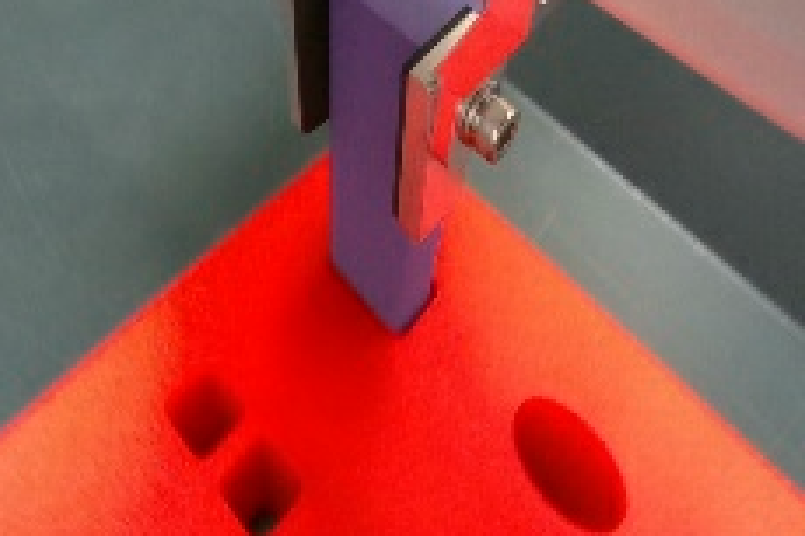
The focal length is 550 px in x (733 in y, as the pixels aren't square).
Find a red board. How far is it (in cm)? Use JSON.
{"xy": [257, 488], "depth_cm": 17.8}
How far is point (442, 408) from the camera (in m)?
0.172
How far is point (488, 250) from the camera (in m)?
0.205
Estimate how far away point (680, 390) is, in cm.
18.5
